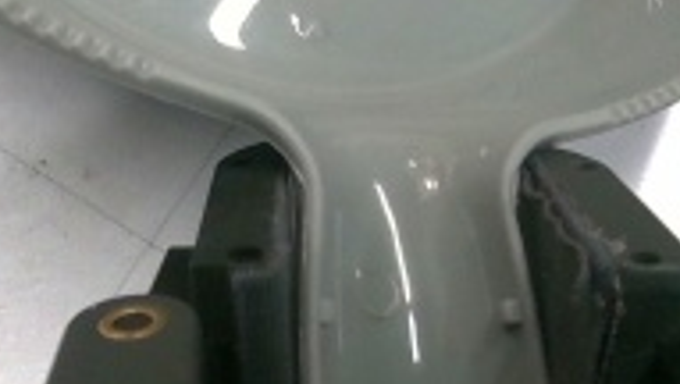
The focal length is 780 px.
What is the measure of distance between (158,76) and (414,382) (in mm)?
51

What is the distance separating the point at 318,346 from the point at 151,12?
0.217ft

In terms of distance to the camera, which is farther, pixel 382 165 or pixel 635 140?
pixel 635 140

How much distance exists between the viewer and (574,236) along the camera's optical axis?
0.088m

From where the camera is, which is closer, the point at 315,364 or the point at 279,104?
the point at 315,364

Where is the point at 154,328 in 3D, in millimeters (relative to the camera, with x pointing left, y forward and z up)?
(18, 76, -14)

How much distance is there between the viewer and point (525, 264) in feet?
0.323

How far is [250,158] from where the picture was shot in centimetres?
10.8

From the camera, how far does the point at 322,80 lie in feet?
0.435

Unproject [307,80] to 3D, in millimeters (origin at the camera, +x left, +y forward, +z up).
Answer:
(5, 132, 18)

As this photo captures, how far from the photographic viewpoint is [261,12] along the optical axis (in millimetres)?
136

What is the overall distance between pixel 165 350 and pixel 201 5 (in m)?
0.076

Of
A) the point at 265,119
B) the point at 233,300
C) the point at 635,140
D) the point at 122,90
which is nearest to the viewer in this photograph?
the point at 233,300

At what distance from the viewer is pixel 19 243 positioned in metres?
0.120

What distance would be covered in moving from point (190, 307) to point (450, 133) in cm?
4.9

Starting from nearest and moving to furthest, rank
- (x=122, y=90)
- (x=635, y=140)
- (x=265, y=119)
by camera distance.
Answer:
(x=265, y=119) < (x=122, y=90) < (x=635, y=140)

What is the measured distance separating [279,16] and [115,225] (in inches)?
1.78

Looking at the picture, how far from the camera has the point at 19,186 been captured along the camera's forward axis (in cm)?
12.3

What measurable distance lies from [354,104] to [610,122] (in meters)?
0.039

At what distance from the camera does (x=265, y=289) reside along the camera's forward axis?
8.0 centimetres

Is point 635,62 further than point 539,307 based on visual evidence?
Yes

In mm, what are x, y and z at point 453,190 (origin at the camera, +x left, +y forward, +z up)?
(-15, 105, 0)

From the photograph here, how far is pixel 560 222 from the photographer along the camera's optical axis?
0.092 meters
